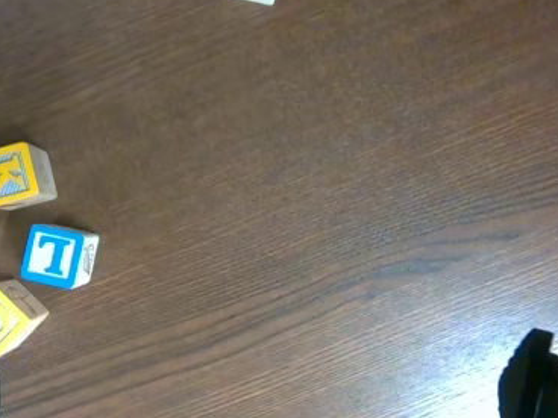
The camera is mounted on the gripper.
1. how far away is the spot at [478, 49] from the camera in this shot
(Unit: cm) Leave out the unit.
31.6
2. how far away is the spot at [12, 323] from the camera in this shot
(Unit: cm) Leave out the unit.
24.9
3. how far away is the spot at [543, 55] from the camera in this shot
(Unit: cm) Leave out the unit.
32.0
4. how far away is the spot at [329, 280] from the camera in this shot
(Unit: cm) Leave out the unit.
30.0
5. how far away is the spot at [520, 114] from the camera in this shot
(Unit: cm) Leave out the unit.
31.7
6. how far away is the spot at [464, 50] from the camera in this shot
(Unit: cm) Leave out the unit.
31.5
